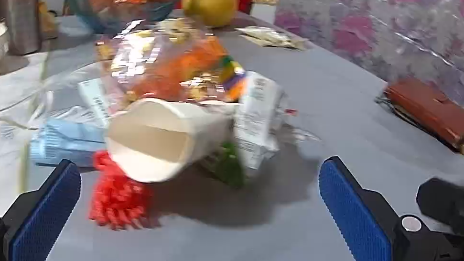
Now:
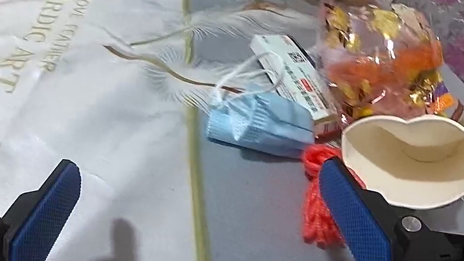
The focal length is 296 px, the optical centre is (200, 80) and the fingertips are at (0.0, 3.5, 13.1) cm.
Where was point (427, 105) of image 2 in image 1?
[214, 95]
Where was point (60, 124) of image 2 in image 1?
out of view
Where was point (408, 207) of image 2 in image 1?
[155, 181]
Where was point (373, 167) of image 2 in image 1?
[144, 157]
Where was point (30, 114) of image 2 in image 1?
out of view
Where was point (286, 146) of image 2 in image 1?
[84, 157]
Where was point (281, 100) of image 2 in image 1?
[72, 124]
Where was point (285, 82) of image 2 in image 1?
[94, 112]
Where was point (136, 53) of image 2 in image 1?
out of view
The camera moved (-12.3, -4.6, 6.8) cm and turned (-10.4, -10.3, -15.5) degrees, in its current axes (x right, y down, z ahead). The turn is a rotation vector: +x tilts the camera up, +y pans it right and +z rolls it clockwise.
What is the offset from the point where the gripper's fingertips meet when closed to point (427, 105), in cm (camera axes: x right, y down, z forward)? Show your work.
Same point in image 1: (214, 95)
Lens distortion: too large to triangulate
Estimated depth: about 18.1 cm
Right of the camera: about 17.8 cm
Down from the camera: about 2.0 cm
From the fingertips = (right, down, depth) - fingertips = (17.8, 2.0, 18.1) - (0.0, 3.5, 13.1) = (17.8, -1.5, 5.0) cm
Between the fingers? no
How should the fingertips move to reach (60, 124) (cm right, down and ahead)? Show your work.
Same point in image 1: out of view, so can't triangulate
Estimated depth: about 17.9 cm
Right of the camera: about -9.2 cm
Down from the camera: about 2.9 cm
From the fingertips = (right, down, depth) - fingertips = (-9.2, 2.9, 17.9) - (0.0, 3.5, 13.1) = (-9.2, -0.6, 4.8) cm
Between the fingers? no
